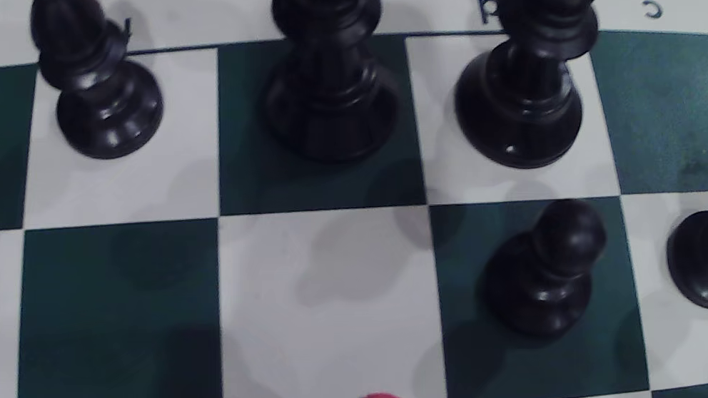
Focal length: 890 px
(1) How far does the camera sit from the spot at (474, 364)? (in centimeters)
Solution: 14.4 centimeters
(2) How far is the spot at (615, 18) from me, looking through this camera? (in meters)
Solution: 0.173 meters
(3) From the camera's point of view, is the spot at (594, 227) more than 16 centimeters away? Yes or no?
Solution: No
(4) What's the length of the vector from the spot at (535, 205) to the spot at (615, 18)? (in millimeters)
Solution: 48 millimeters
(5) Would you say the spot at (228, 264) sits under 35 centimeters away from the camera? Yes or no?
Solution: Yes
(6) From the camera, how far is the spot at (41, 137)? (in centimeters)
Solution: 16.2 centimeters
